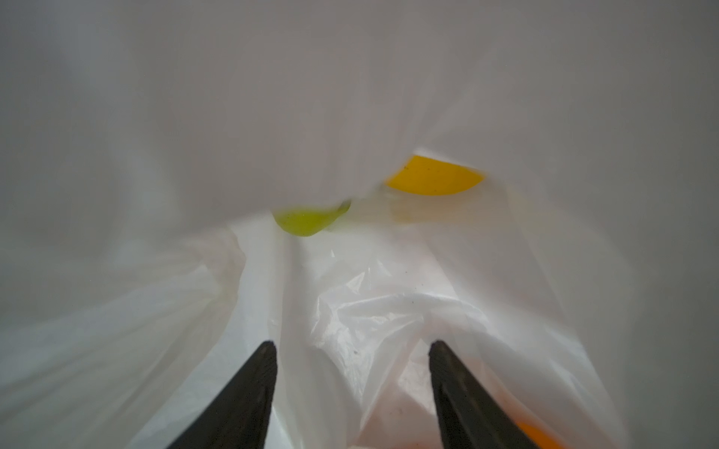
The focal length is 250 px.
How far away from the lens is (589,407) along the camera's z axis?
0.482 feet

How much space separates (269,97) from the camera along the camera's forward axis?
22.3cm

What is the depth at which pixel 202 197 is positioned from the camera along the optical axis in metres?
0.242

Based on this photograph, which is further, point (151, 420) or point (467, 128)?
point (151, 420)

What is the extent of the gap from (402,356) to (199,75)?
11.64 inches

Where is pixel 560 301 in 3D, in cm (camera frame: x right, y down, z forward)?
(12.7, 5.0, 15.2)

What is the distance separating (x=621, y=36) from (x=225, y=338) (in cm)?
34.9

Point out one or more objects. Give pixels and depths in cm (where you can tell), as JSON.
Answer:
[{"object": "green fruit", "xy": [307, 222], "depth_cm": 16.4}, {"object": "yellow fruit", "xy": [433, 177]}]

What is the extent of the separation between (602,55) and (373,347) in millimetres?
225

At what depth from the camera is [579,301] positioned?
149 mm

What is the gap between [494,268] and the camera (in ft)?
0.534

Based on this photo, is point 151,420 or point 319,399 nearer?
point 319,399

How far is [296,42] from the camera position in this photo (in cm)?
21.5

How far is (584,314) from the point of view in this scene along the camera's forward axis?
14.8cm

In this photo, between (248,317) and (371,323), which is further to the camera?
(248,317)

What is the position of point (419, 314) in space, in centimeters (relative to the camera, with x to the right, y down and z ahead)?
(4.9, 6.6, 17.5)

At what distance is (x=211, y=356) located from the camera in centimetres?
23.5

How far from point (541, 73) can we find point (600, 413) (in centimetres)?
19.2
